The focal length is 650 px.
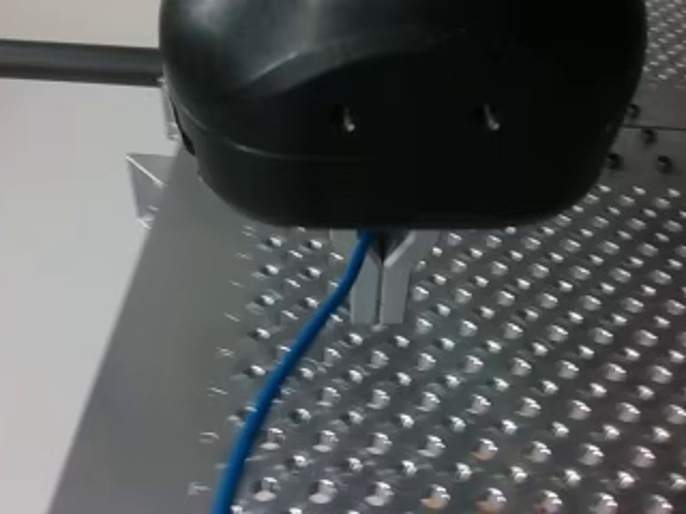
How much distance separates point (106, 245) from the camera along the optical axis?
33.3 cm

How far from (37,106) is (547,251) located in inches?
13.30

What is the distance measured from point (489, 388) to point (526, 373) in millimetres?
19

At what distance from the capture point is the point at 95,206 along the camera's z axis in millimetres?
356

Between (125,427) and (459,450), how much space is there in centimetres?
12.5

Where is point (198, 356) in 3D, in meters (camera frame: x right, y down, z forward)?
(-0.060, 0.041, 0.267)

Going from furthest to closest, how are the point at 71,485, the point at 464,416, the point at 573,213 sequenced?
the point at 573,213 > the point at 464,416 > the point at 71,485

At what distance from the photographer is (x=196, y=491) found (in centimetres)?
22.4

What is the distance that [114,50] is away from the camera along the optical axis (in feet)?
1.681

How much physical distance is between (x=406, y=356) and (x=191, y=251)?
0.116 meters

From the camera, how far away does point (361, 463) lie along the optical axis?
0.775 ft

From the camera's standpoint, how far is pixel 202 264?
1.005 feet

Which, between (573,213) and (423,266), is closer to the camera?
(423,266)

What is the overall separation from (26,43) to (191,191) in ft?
0.879

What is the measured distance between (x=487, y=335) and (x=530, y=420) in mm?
44

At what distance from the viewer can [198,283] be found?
0.976 feet

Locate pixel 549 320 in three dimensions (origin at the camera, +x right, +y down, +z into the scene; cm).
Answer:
(9.3, 2.9, 29.5)

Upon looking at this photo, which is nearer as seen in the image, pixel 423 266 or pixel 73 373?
pixel 73 373

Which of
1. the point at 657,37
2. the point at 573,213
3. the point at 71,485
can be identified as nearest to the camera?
the point at 71,485

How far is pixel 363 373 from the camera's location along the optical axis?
26.6cm

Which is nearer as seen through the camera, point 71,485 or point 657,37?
point 71,485

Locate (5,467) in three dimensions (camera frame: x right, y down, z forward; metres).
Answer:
(-0.125, 0.078, 0.238)

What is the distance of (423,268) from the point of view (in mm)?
316
